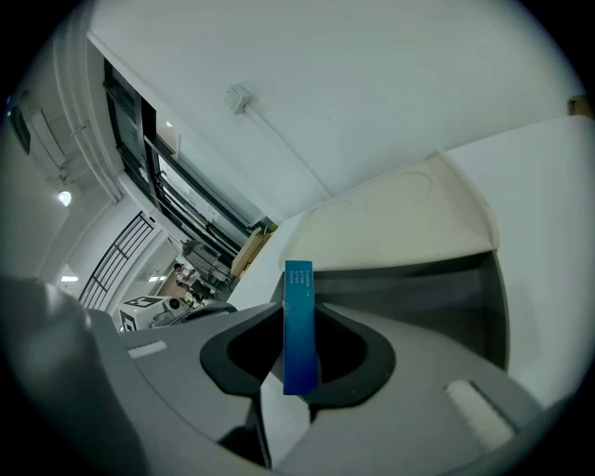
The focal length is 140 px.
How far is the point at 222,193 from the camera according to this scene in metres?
1.392

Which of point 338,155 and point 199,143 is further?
point 199,143

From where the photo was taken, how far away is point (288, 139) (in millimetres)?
433

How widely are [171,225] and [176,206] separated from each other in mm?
1122

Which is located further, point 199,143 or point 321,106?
point 199,143

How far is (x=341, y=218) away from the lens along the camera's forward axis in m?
0.197

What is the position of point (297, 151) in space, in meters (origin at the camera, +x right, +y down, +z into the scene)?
(-0.005, -0.302, 0.455)

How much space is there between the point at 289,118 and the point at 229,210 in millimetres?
1364

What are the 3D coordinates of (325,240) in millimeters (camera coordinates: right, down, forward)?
(37, 6, 188)

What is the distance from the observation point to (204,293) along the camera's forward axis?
135.71 inches

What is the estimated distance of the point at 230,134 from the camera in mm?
478

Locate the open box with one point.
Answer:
(438, 279)

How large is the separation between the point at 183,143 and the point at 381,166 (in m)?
1.689

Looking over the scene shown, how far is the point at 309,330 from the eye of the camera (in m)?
0.089

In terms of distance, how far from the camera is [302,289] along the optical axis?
10.2cm

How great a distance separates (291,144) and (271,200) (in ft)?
0.982

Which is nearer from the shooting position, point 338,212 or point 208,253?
point 338,212

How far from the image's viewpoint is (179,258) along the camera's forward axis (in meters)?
3.305
